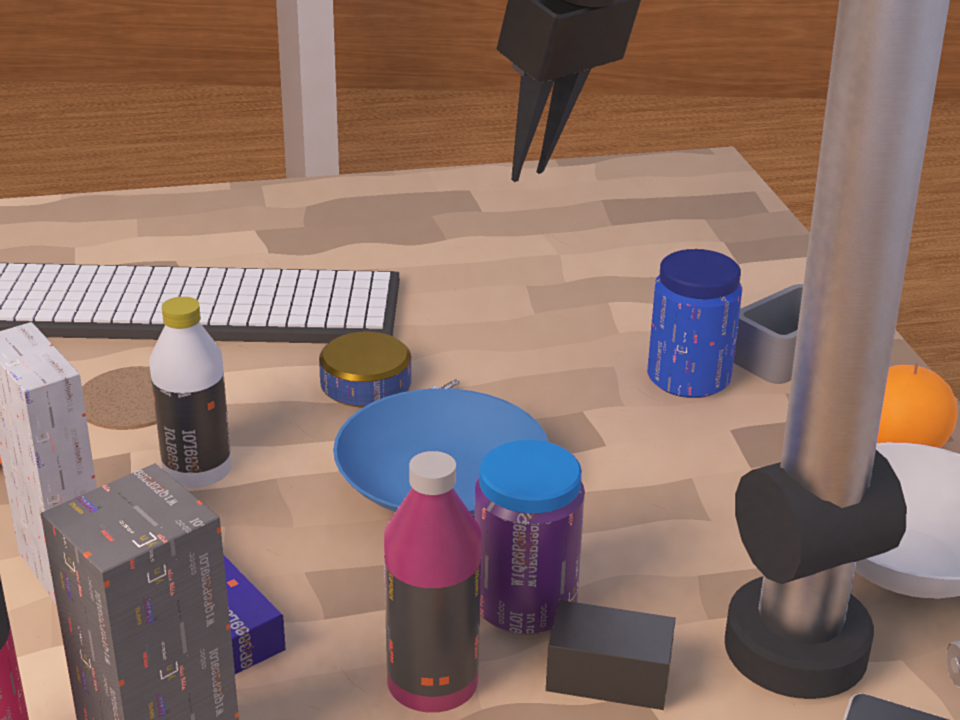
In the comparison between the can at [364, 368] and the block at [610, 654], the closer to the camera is the block.
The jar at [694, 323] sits 4 ft from the camera.
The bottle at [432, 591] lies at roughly 3 ft from the camera.
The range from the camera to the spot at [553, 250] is 5 ft.
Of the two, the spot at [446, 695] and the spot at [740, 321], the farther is the spot at [740, 321].
